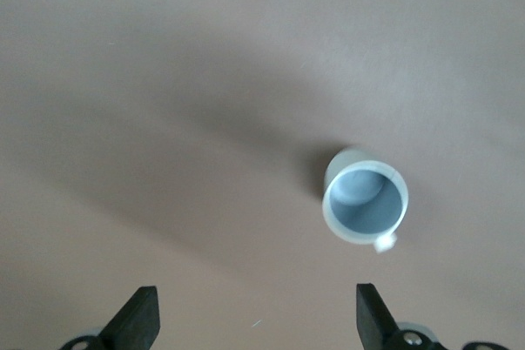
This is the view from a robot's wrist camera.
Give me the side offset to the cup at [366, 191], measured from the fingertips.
12.0cm to the right, approximately.
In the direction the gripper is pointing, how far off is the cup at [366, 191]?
Something like 25.5cm.
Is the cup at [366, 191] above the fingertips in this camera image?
Yes.
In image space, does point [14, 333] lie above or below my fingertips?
In the camera image, point [14, 333] is below the fingertips.
